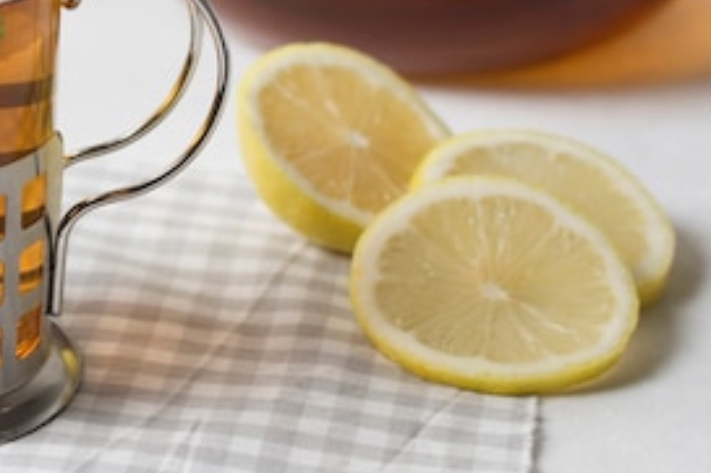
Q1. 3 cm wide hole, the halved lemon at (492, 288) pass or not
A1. no

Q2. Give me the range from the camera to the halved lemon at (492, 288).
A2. 73.1 cm

